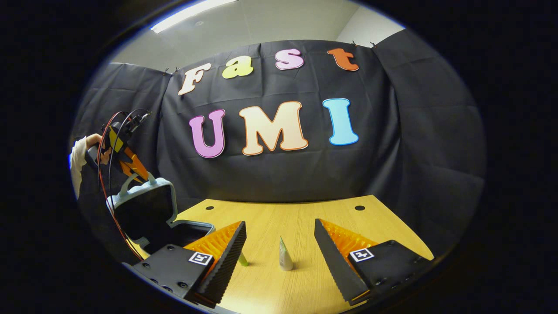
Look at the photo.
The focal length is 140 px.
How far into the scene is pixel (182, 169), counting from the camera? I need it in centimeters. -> 85.1cm
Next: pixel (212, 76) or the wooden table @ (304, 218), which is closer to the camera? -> the wooden table @ (304, 218)
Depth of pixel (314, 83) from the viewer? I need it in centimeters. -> 70.4cm
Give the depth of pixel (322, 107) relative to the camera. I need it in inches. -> 27.9in
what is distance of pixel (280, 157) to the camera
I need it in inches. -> 29.6in
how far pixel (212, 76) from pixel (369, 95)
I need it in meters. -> 1.122m
